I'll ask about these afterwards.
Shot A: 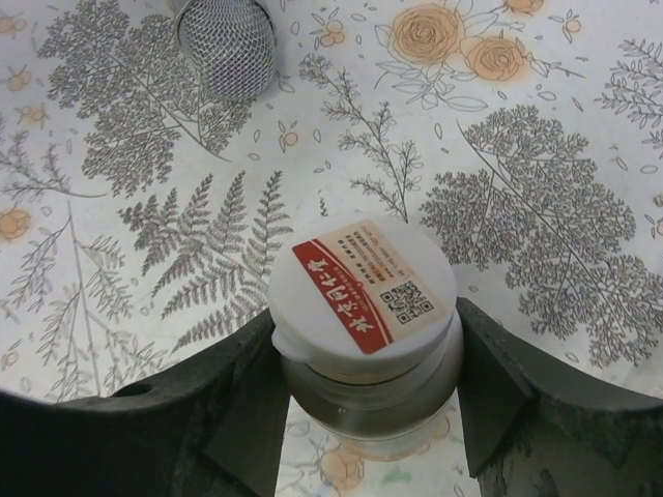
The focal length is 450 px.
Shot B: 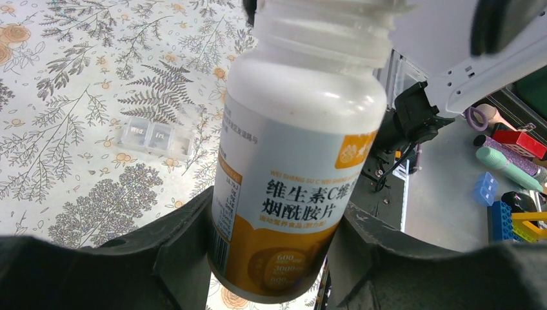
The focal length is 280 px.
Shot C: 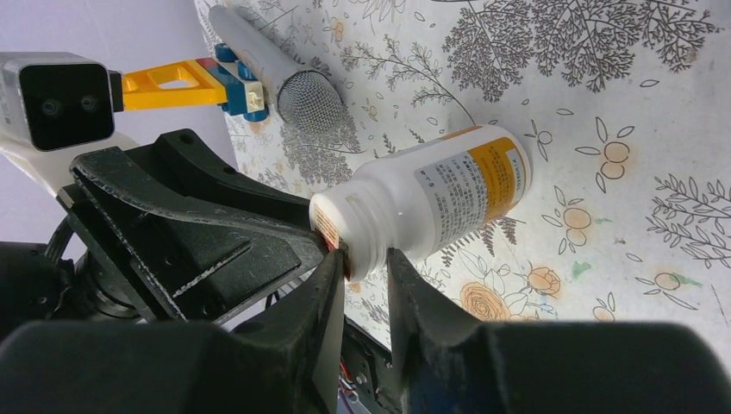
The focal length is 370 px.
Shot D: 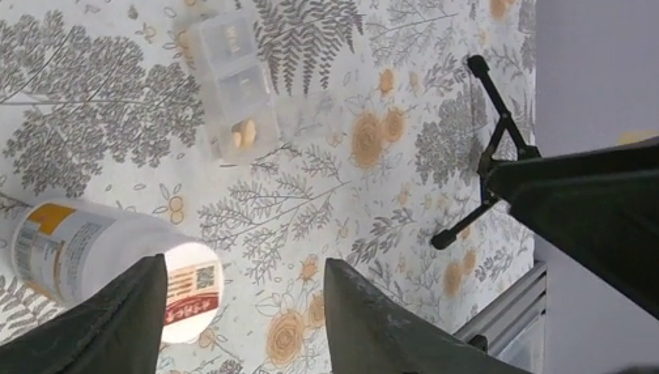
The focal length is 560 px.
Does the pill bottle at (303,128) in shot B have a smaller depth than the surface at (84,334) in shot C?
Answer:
Nope
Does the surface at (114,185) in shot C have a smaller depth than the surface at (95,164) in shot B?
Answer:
Yep
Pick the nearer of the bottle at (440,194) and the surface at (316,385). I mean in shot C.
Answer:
The surface at (316,385)
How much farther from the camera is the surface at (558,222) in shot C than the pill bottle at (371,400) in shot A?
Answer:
9.4cm
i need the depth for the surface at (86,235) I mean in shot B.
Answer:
31.1cm
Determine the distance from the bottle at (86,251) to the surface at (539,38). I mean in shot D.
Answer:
71.4cm
